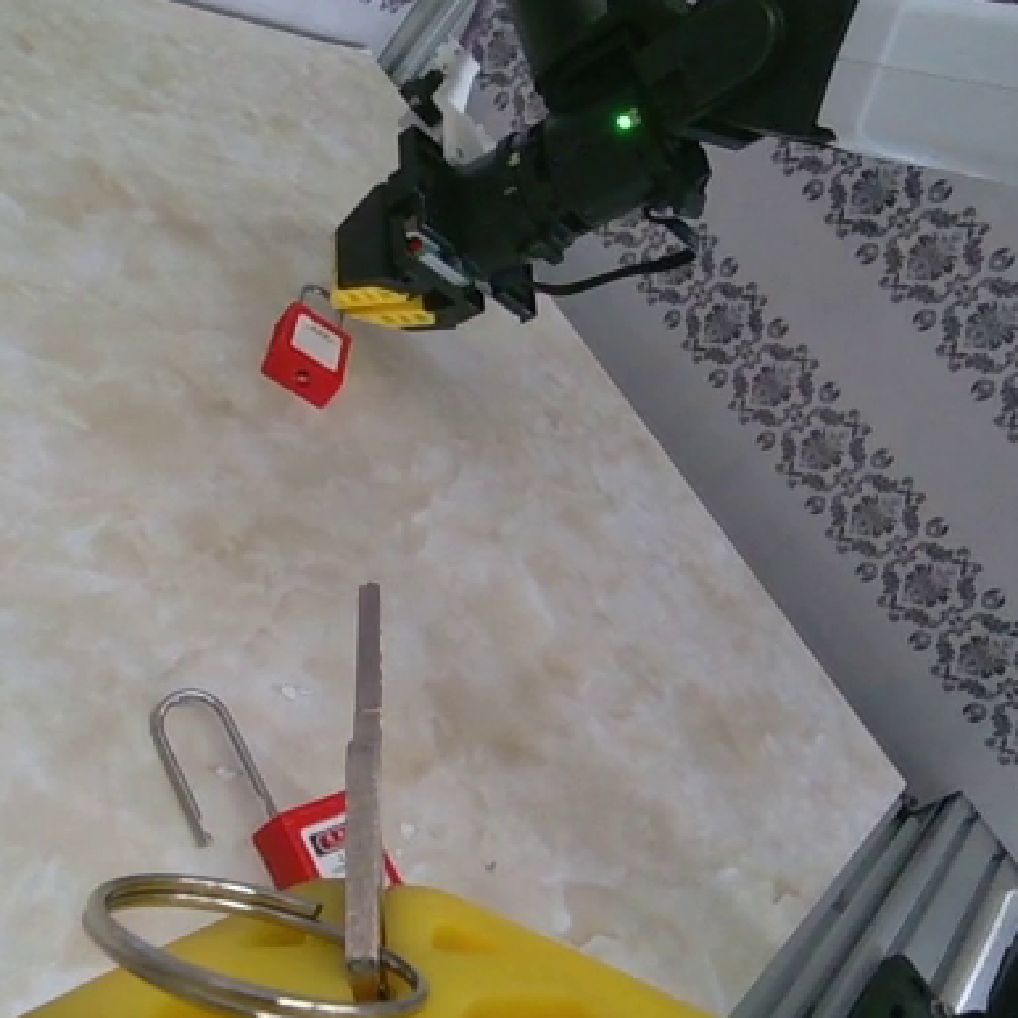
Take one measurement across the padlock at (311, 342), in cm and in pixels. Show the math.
Actual size ≈ 4.2 cm
Opposite edges: (277, 322), (347, 364)
Apparent size = sqrt((347 - 277)^2 + (364 - 322)^2) = 82 px
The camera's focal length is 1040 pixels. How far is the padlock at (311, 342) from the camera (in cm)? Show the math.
Depth = focal length * actual size / apparent size = 1040 * 4.2 / 82 = 53.3 cm
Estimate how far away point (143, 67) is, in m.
0.640
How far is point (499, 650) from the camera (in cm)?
52.0
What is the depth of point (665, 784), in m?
0.537
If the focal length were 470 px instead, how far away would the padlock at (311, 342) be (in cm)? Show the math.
Depth = focal length * actual size / apparent size = 470 * 4.2 / 82 = 24.1 cm
